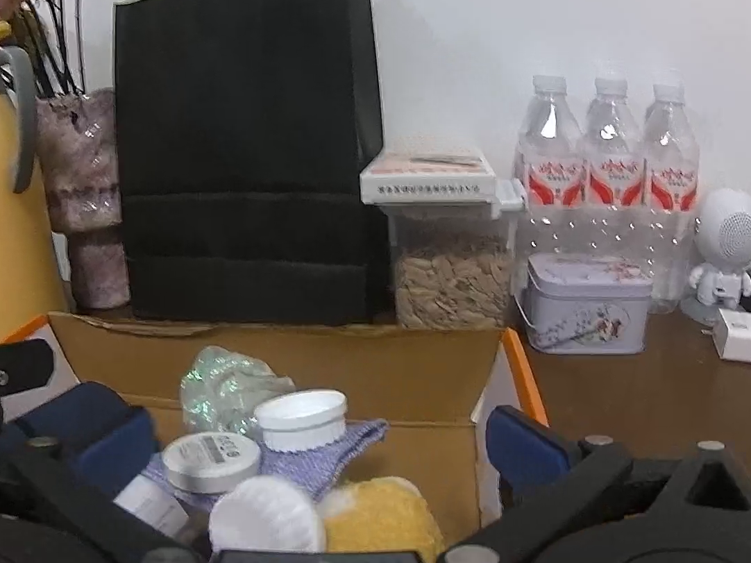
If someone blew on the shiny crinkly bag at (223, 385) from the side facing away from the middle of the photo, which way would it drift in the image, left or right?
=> right
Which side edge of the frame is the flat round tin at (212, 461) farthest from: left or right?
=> right
